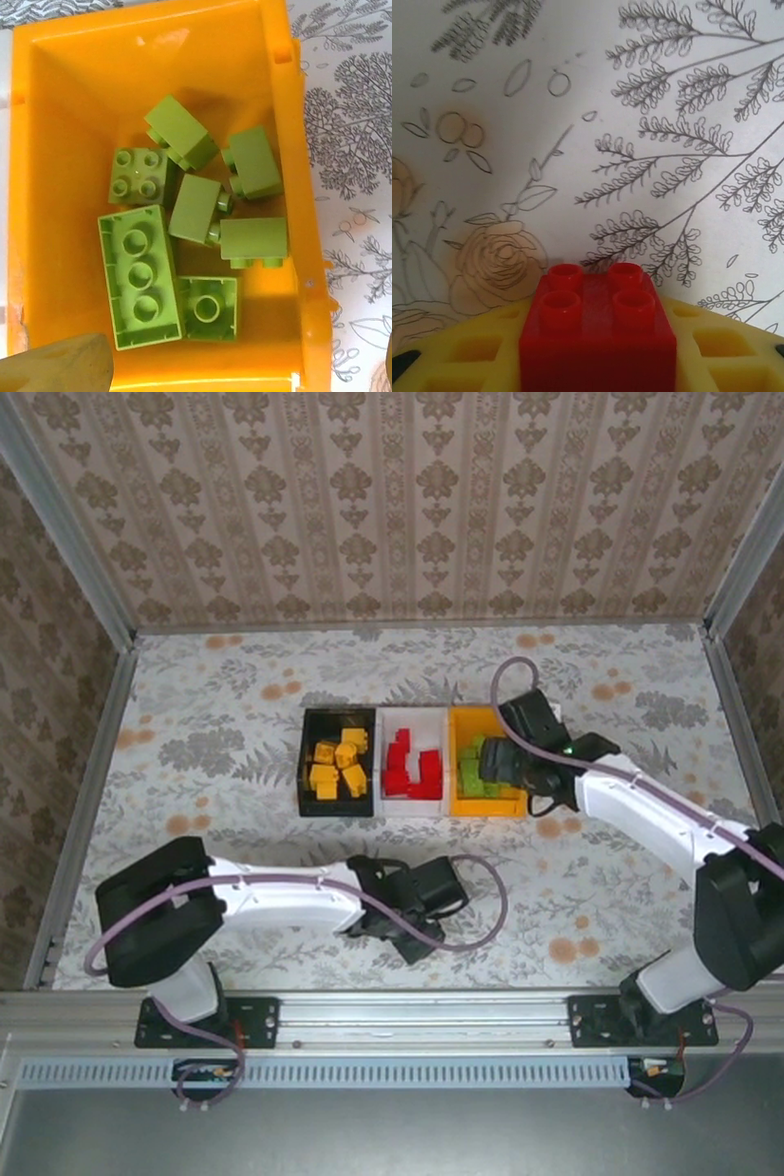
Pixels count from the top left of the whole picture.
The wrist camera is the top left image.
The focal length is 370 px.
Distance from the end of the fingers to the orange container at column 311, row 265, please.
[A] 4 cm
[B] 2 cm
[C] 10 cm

A

